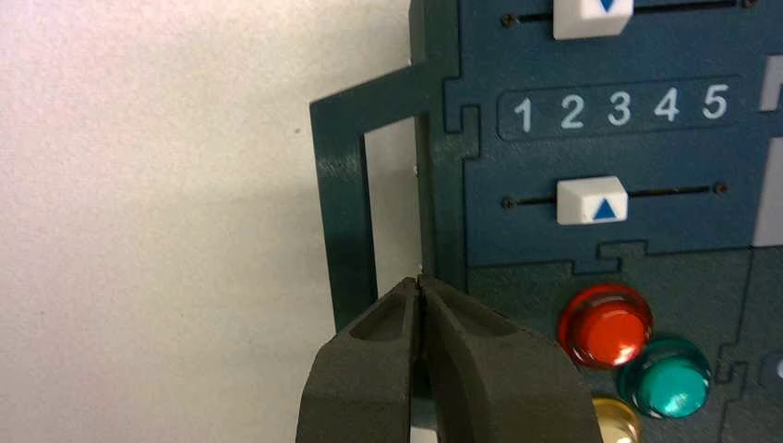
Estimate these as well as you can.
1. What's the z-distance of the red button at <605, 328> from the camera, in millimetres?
136 millimetres
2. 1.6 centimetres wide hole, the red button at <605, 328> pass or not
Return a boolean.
false
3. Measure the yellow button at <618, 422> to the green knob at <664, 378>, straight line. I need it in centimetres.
2.4 centimetres
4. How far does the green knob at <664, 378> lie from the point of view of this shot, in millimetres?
142 millimetres
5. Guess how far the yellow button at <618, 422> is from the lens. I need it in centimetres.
15.0 centimetres
